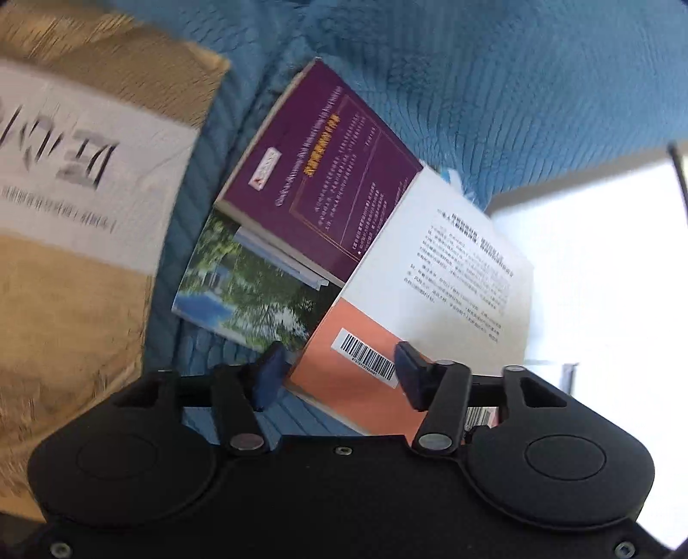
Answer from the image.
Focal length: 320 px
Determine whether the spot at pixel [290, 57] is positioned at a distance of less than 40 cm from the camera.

Yes

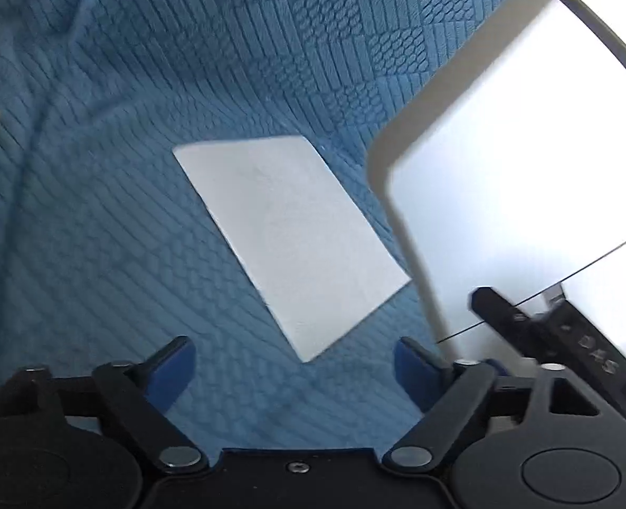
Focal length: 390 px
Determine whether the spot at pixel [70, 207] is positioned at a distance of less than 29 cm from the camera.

Yes

